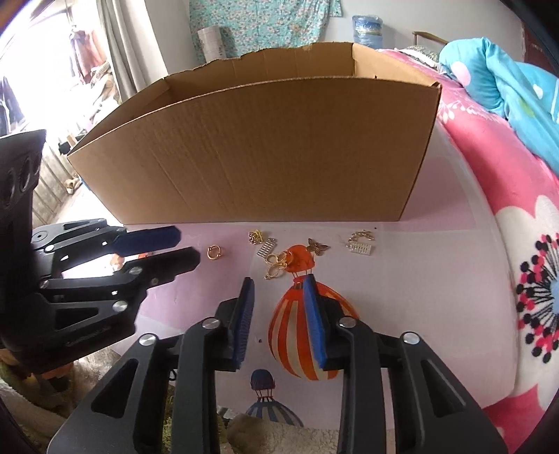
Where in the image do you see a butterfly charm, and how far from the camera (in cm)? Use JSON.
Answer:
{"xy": [318, 247], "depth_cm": 15.7}

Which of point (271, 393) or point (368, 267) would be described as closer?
point (271, 393)

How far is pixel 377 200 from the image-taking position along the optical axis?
5.57 inches

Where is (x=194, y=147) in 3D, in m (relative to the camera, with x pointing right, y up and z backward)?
(-0.051, 0.051, -0.118)

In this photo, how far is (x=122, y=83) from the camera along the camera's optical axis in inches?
41.90

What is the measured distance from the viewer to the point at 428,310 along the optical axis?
0.369ft

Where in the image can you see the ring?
[213, 252]

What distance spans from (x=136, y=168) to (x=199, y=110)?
0.263 feet

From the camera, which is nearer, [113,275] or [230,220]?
[113,275]

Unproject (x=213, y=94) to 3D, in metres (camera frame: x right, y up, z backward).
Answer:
(-0.031, 0.067, -0.087)

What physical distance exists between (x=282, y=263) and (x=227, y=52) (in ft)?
7.17

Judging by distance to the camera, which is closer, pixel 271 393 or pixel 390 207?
pixel 271 393

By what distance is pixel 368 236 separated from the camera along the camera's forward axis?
155 millimetres

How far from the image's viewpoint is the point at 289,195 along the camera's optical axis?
149 millimetres

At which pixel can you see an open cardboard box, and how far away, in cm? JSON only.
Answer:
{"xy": [262, 157], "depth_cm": 12.2}

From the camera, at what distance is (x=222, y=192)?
0.15 metres

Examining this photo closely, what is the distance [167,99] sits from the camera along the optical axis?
26.9cm

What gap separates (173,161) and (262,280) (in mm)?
104

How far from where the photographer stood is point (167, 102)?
0.27 metres

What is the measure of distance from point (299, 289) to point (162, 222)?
0.15 m
